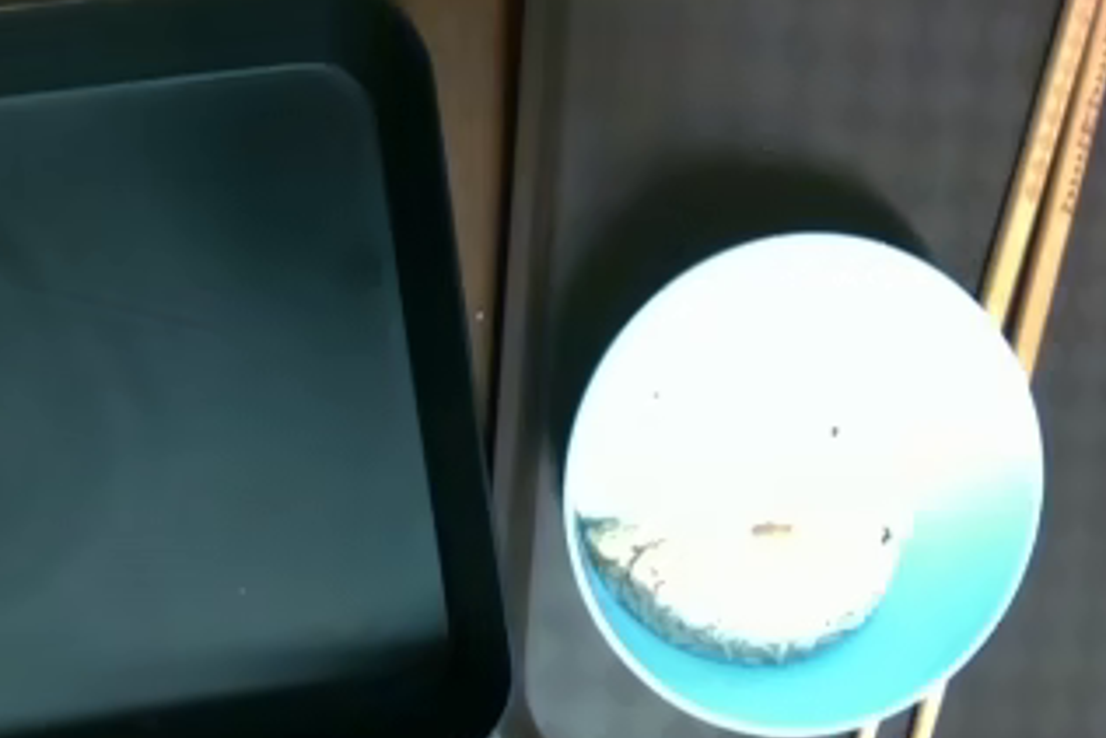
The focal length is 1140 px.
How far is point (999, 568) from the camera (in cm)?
28.4
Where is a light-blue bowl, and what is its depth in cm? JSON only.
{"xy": [806, 330], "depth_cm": 29.4}
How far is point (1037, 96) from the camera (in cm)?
31.9
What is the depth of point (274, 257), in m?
0.295
